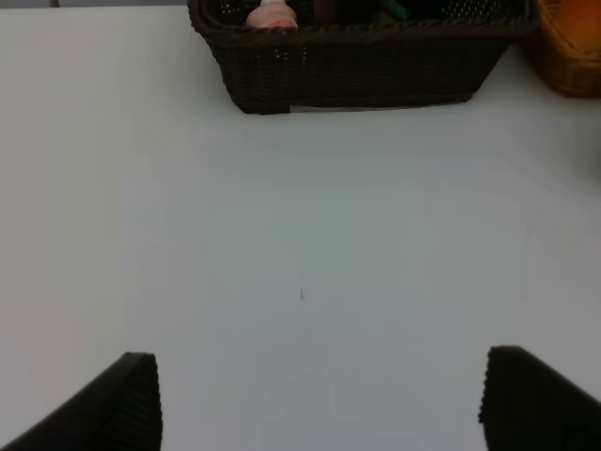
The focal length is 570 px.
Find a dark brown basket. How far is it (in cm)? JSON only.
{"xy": [357, 67], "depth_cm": 50.9}
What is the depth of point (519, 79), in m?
0.63
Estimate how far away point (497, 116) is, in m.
0.59
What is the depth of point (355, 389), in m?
0.40
